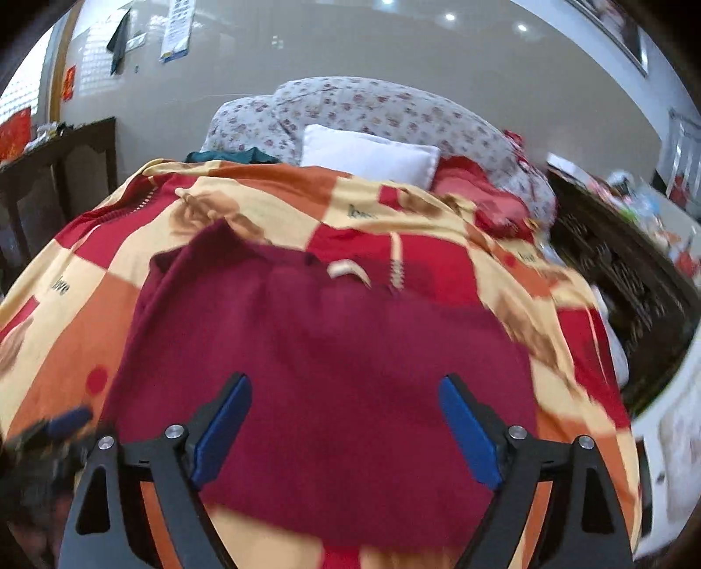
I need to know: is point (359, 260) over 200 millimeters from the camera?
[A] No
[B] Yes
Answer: [B]
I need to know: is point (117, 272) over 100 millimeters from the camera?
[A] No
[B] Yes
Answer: [B]
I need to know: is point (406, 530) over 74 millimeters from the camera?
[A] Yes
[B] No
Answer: [A]
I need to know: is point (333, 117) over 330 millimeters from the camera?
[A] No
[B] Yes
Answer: [B]
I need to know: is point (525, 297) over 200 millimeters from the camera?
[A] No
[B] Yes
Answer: [B]
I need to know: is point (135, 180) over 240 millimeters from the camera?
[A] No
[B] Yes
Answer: [B]
